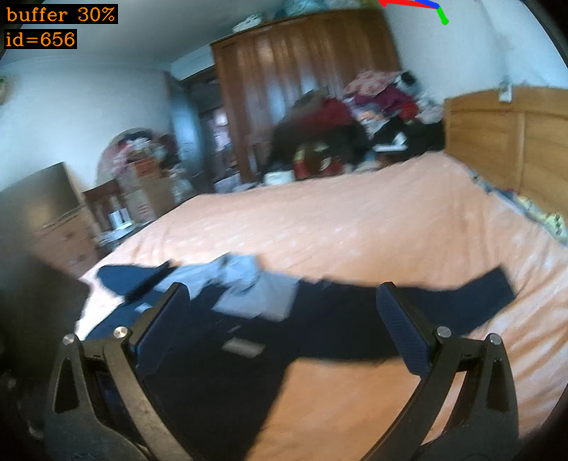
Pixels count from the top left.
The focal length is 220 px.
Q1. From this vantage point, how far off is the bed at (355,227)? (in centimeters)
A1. 60.9cm.

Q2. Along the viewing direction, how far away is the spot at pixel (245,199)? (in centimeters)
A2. 103.5cm.

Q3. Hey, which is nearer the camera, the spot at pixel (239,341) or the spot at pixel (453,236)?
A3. The spot at pixel (239,341).

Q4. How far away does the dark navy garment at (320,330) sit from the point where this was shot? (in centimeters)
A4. 32.6cm.

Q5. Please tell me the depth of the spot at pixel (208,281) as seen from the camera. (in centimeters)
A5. 49.0cm.

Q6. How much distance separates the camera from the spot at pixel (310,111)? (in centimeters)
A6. 140.6cm.

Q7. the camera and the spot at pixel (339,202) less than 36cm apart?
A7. No.

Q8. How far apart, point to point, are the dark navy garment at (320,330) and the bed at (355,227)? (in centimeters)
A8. 36.2cm.

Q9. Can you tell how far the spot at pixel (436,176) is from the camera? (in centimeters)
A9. 66.3cm.

